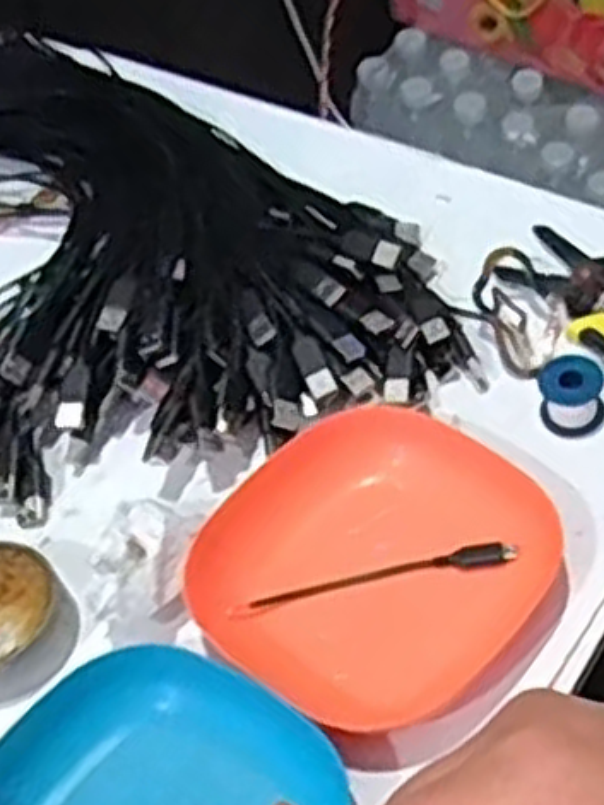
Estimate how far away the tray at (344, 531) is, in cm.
49.8
